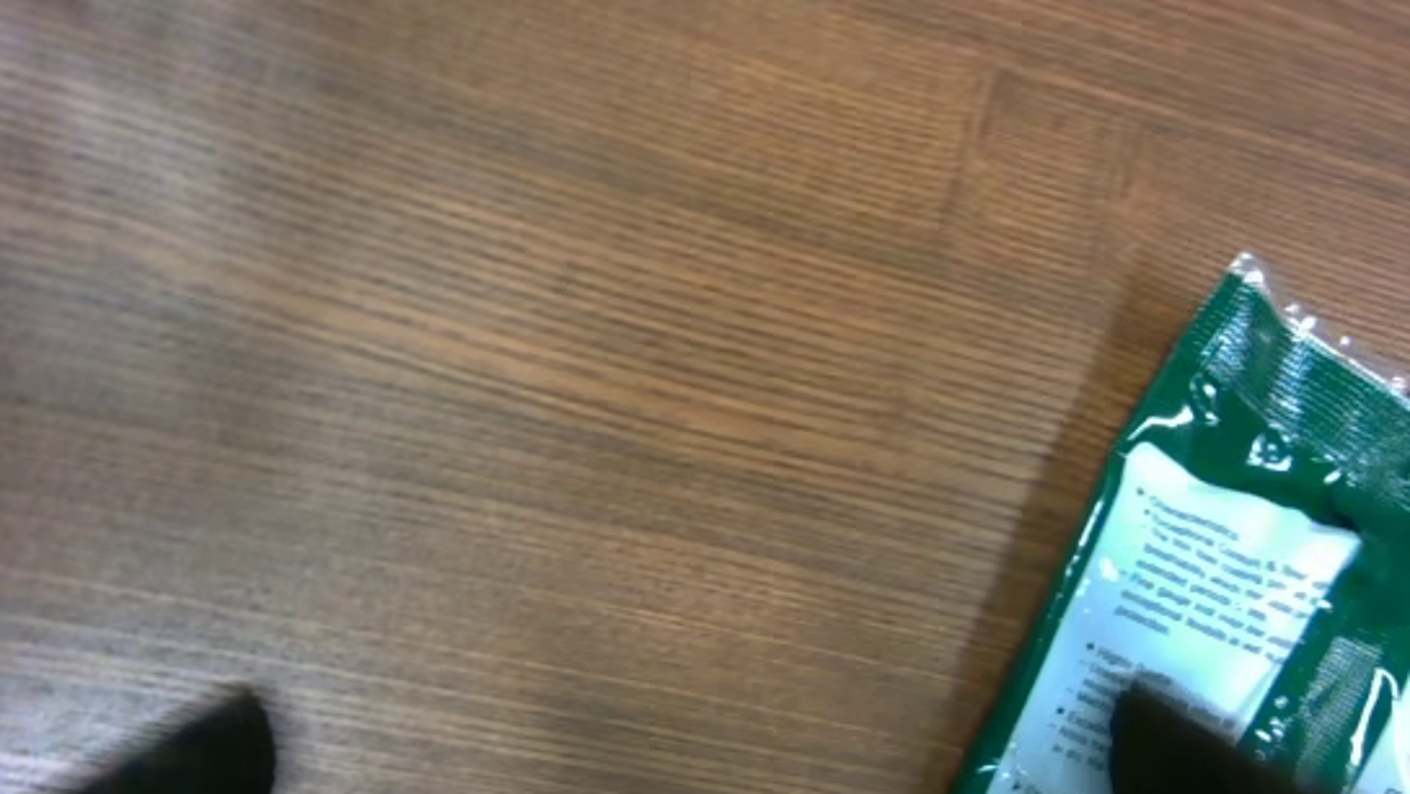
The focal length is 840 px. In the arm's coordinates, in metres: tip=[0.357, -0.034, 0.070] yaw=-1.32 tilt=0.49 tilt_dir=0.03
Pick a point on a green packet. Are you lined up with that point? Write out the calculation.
Green packet: at (1292, 570)
Going straight down, the gripper lands at: (641, 596)
Offset right in the picture ≈ 0.139 m
Offset up in the picture ≈ 0.007 m
Picture right, in the arm's axes = (cos(yaw), sin(yaw)) = (cos(-1.32), sin(-1.32)) = (0.248, -0.969)
Picture up, in the arm's axes = (-sin(yaw), cos(yaw)) = (0.969, 0.248)
Move = offset right × picture right + offset up × picture up = 0.139 × (0.248, -0.969) + 0.007 × (0.969, 0.248) = (0.041, -0.133) m
Target = tip + move = (0.357, -0.034) + (0.041, -0.133) = (0.398, -0.167) m
Length of the move = √(0.041² + (-0.133)²) = 0.139 m
Lined up (within 0.02 m)? 0.139 ≥ 0.02, so no
